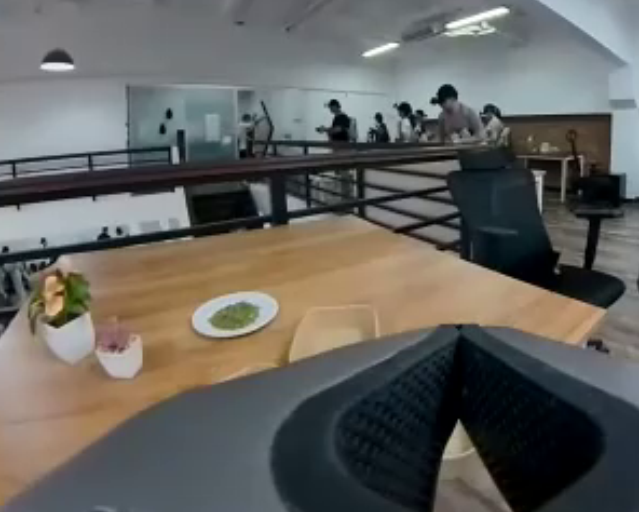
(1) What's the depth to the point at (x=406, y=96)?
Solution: 525.6 cm, roughly.
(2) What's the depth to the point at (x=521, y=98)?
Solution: 412.0 cm, roughly.
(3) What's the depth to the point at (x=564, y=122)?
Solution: 362.9 cm, roughly.
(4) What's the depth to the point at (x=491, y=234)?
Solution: 111.2 cm, roughly.
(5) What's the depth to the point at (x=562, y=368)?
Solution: 6.8 cm, roughly.
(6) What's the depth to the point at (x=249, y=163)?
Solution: 129.3 cm, roughly.
